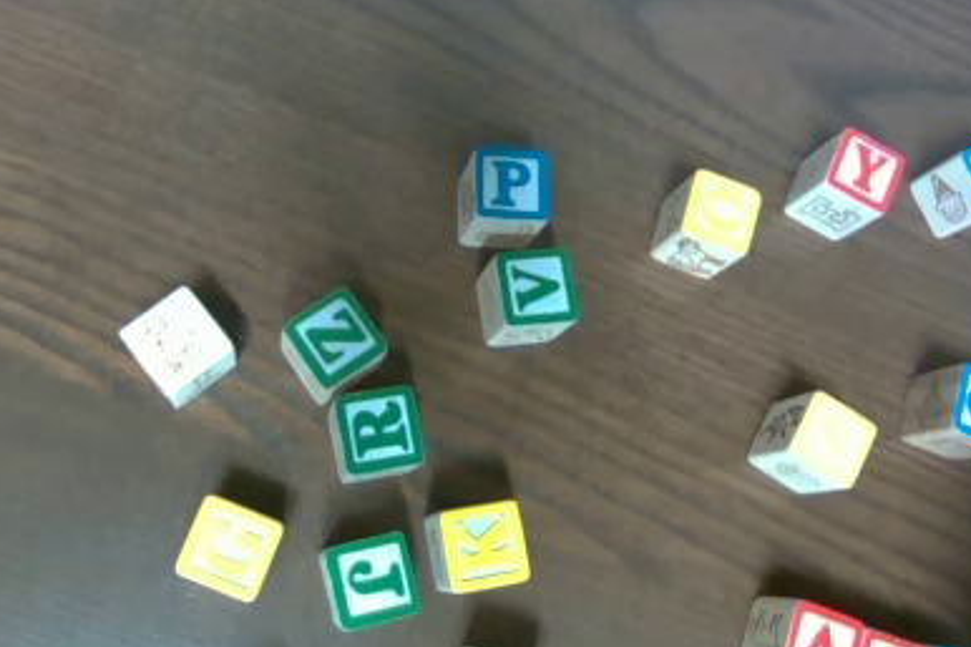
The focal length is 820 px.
[request] To drag a cursor across this photo from the green lettered block @ x=371, y=580 to the cube @ x=710, y=207, which way would you move the mouse, right or left?
[reply] Right
[request] If a cursor that belongs on the green lettered block @ x=371, y=580 sat on the cube @ x=710, y=207 instead, which way would it be off, right or left?
[reply] Right
[request] Suppose a haze effect is added that grows stronger toward the bottom of the picture; which of the green lettered block @ x=371, y=580 or the cube @ x=710, y=207 looks hazier?
[reply] The green lettered block
[request] Cropping away the upper part of the picture bit by bit, which of the cube @ x=710, y=207 or the cream fish block @ x=818, y=434 is the last to remain?
[reply] The cream fish block
